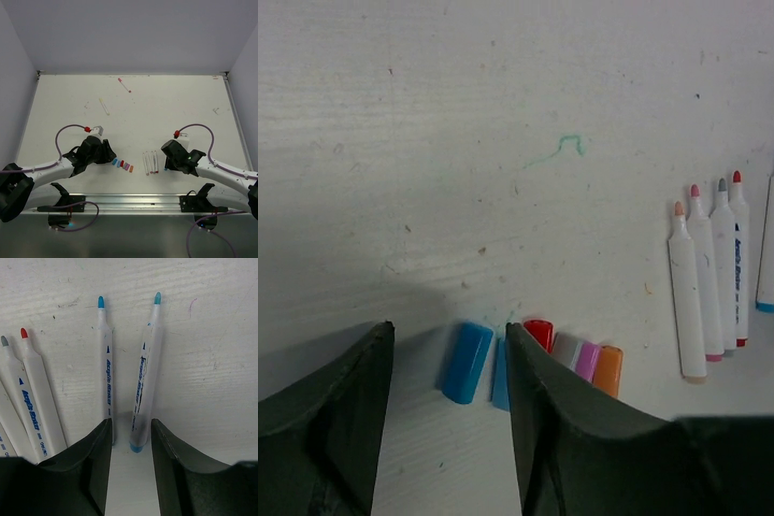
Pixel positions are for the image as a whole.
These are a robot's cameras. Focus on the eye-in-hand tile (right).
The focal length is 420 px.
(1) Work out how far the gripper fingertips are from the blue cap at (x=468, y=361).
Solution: 0.9 in.
